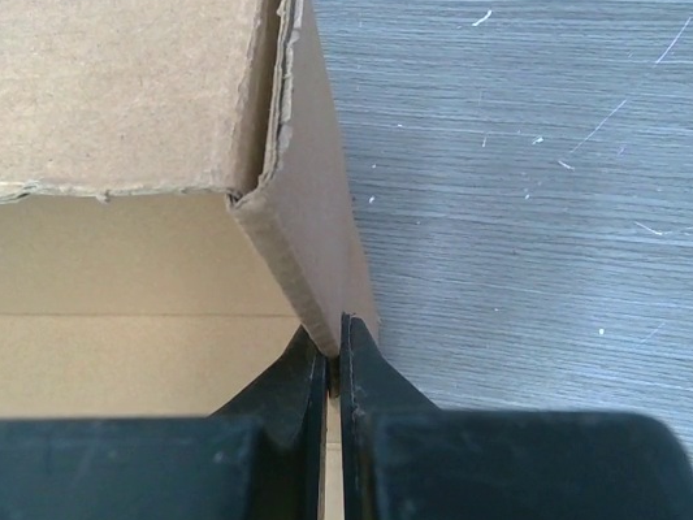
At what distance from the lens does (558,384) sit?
0.23m

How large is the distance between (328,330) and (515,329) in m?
0.16

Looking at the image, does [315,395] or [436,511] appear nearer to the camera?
[436,511]

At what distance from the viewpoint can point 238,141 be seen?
0.07 m

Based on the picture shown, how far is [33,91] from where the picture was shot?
0.09 meters

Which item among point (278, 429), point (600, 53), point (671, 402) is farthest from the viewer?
point (600, 53)

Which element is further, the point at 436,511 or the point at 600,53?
the point at 600,53

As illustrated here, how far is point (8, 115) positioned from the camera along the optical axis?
84 millimetres

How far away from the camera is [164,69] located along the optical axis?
0.262ft

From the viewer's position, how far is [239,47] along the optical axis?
0.08 metres

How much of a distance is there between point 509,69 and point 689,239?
0.12 m

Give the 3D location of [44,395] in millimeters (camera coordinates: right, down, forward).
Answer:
(-157, 71, 260)

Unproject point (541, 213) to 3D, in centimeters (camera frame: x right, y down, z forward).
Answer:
(9.4, -2.2, 24.7)

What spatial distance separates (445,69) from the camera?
0.27 meters

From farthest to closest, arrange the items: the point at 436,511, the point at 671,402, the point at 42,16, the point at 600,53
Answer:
the point at 600,53, the point at 671,402, the point at 42,16, the point at 436,511

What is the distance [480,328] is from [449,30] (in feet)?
0.51

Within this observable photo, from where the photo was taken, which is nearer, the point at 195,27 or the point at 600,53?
the point at 195,27

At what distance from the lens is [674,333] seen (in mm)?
230

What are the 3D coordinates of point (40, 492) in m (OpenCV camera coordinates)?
(-0.019, 0.015, 0.031)

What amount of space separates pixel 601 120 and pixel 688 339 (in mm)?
110

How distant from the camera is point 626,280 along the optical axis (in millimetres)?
237

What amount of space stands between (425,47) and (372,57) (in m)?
0.03

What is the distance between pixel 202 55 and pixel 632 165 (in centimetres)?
22.9
